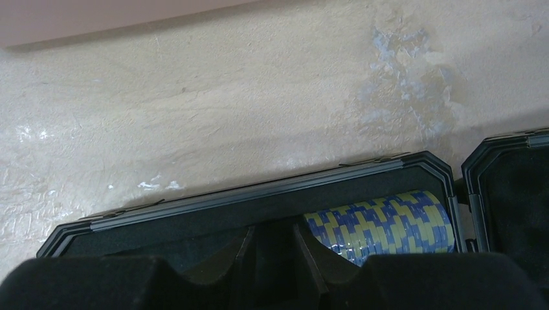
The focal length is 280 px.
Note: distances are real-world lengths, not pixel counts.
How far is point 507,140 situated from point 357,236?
86 millimetres

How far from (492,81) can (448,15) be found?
5.9cm

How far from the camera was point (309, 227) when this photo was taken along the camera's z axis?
0.13 metres

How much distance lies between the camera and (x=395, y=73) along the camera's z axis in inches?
7.90

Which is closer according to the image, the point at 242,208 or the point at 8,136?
the point at 242,208

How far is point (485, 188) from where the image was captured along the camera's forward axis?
146 mm

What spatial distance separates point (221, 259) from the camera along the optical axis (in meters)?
0.09

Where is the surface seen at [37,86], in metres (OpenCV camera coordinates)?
(-0.154, -0.046, 0.176)

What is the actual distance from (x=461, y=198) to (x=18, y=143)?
26.6cm

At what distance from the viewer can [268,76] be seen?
191mm

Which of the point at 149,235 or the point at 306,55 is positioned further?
the point at 306,55

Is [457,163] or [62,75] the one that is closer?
[62,75]

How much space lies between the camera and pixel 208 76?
18.7cm

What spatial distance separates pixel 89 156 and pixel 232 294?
14.7cm

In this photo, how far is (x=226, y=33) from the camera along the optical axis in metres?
0.19

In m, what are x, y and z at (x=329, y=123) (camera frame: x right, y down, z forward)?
(0.035, -0.024, 0.195)

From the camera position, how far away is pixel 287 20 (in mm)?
193

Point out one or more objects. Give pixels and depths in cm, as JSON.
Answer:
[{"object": "blue-and-yellow chip roll", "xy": [382, 226], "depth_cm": 13.0}]
